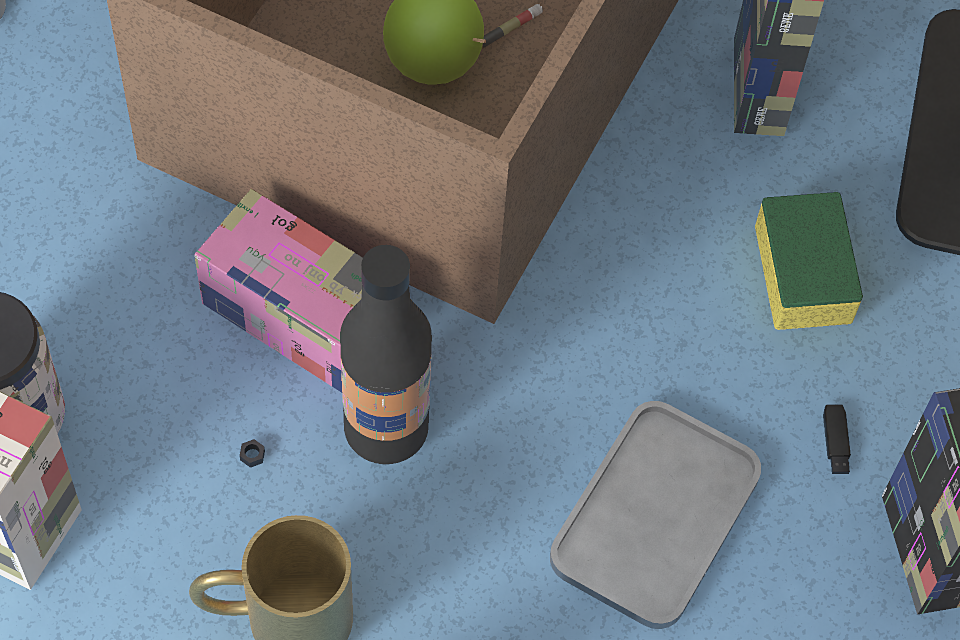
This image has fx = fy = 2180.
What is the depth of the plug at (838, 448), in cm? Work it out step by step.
Real span: about 5.0 cm
Edge pixels: (833, 405), (841, 473)
Span in the image = sqrt((841 - 833)^2 + (473 - 405)^2) = 68 px
Distance from the camera = focal length * real span / span in the image = 2180 * 5.0 / 68 = 160.3 cm
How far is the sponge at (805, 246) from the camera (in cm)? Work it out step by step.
Real span: about 9.7 cm
Edge pixels: (796, 195), (821, 325)
Span in the image = sqrt((821 - 796)^2 + (325 - 195)^2) = 132 px
Distance from the camera = focal length * real span / span in the image = 2180 * 9.7 / 132 = 160.2 cm
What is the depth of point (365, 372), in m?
1.407
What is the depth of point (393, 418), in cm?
146.2
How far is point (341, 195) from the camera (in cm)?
153.1
